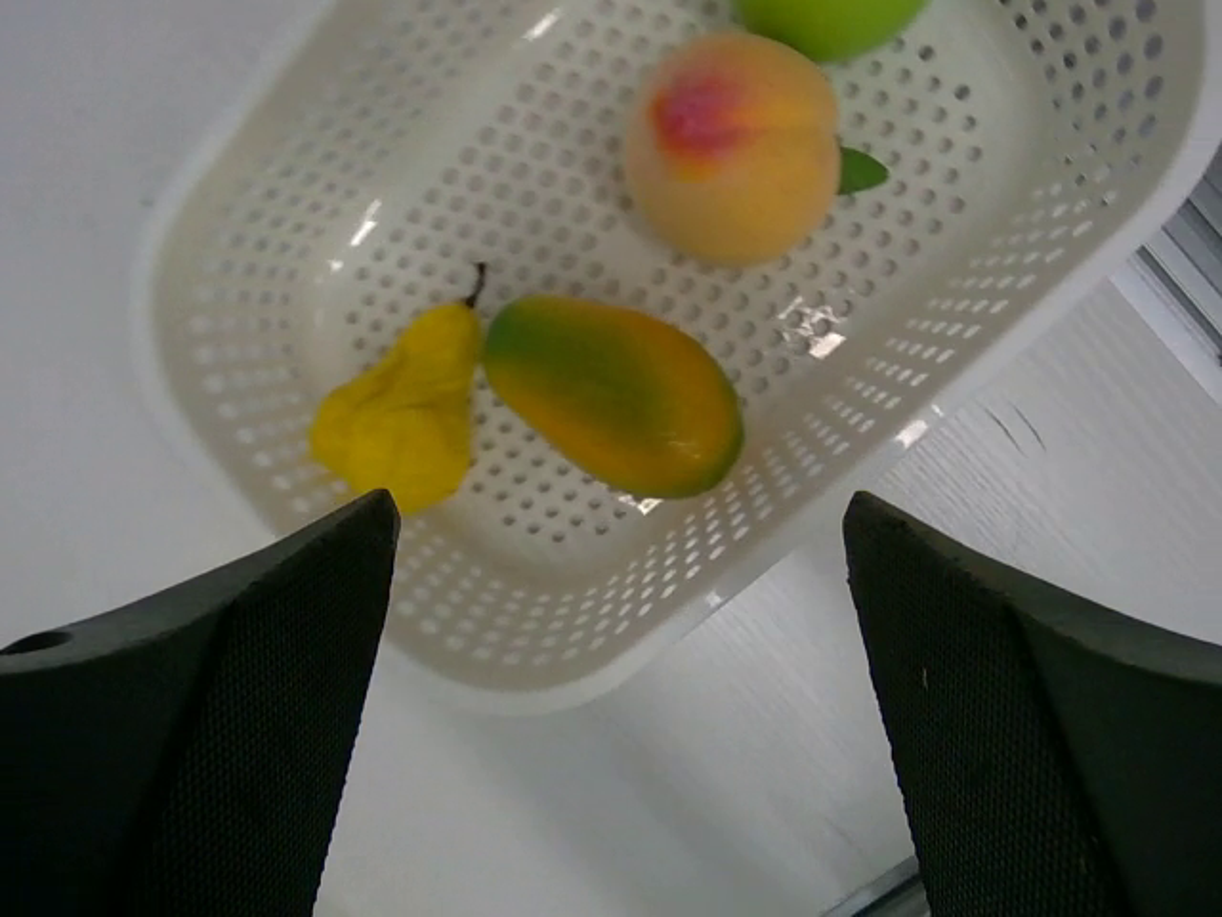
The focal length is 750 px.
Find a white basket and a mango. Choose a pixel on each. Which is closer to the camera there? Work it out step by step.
White basket: at (287, 230), depth: about 30.1 cm
Mango: at (613, 392), depth: about 26.9 cm
Comparison: 26.9 < 30.1
Closer to the camera: mango
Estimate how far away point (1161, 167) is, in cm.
22.6
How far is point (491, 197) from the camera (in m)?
0.32
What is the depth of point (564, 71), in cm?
31.3
